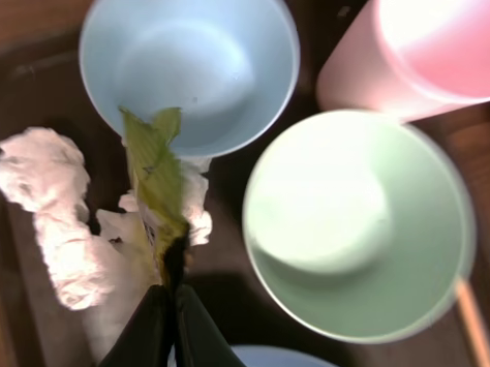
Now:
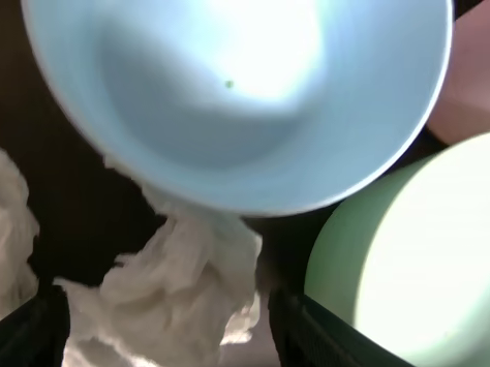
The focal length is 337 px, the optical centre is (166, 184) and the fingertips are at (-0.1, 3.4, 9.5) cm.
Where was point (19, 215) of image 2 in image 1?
[79, 170]
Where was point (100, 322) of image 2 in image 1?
[123, 227]
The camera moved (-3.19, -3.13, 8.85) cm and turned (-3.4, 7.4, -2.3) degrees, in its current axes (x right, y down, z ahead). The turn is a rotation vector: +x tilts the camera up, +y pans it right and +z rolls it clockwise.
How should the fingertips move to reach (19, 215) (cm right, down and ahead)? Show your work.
Same point in image 1: (79, 170)
Lens distortion: small
With the camera's turn undone = (79, 170) rotated by (3.4, -7.4, 2.3) degrees = (31, 144)
Shift in y = 144 - 215 = -71 px
Pixels from centre = 144 - 184 = -40 px
Depth = (focal length * move down - pixels from centre * move ahead) / shift = (337 * (-3.13) - (-40) * 8.85) / (-71) = (-1054.81 - (-354)) / (-71) = -700.81 / (-71) = 9.9 cm
Right of the camera = (x - centre x) * depth / focal length = (19 - 166) * 9.9 / 337 = -4.3 cm
Down from the camera = (y - centre y) * depth / focal length = (215 - 184) * 9.9 / 337 = 0.9 cm
Offset = (right, down, depth) - fingertips = (-4.3, 0.9, 9.9) - (-0.1, 3.4, 9.5) = (-4.2, -2.5, 0.4) cm
Would closing now pinch that exact spot? no
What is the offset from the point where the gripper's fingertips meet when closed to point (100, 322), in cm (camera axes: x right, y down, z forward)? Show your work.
Same point in image 1: (123, 227)
Lens distortion: small
With the camera's turn undone = (123, 227) rotated by (3.4, -7.4, 2.3) degrees = (77, 205)
Shift in y = 205 - 322 = -117 px
Pixels from centre = 205 - 184 = 21 px
Depth = (focal length * move down - pixels from centre * move ahead) / shift = (337 * (-3.13) - 21 * 8.85) / (-117) = (-1054.81 - 185.85) / (-117) = -1240.66 / (-117) = 10.6 cm
Right of the camera = (x - centre x) * depth / focal length = (100 - 166) * 10.6 / 337 = -2.1 cm
Down from the camera = (y - centre y) * depth / focal length = (322 - 184) * 10.6 / 337 = 4.3 cm
Offset = (right, down, depth) - fingertips = (-2.1, 4.3, 10.6) - (-0.1, 3.4, 9.5) = (-2.0, 0.9, 1.1) cm
Would closing now pinch that exact spot? maybe
